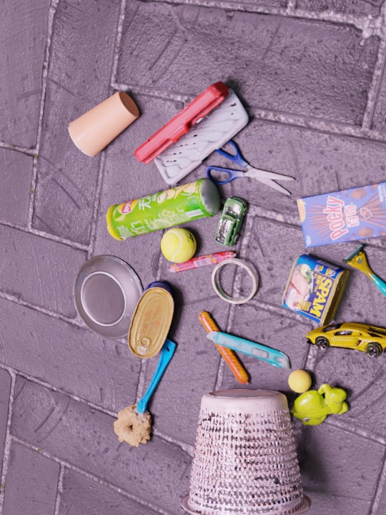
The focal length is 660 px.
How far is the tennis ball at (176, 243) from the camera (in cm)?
121.6
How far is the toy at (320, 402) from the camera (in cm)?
114.6
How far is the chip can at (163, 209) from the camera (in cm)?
121.6
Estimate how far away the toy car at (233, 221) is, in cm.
117.8
